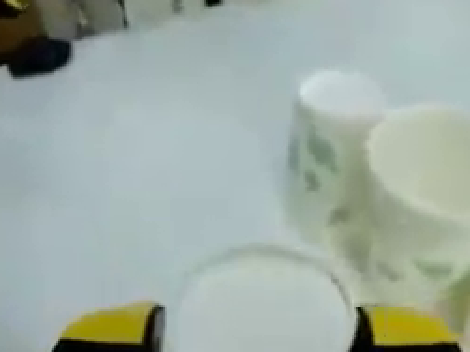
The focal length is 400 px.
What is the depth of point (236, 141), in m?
0.309
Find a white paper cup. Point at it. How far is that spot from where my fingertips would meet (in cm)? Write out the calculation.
Where the fingertips would meet: at (287, 296), depth ≈ 12.8 cm
White paper cup: at (339, 103), depth ≈ 18.5 cm
Forward = object depth - fingertip depth = 18.5 - 12.8 = 5.7 cm
Right of the fingertips ≈ 2.9 cm
Down from the fingertips ≈ -7.0 cm
Distance = √(forward² + right² + down²) = √(5.7² + 2.9² + (-7.0)²) = 9.5 cm
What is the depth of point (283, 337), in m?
0.092
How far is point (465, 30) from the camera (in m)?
0.474
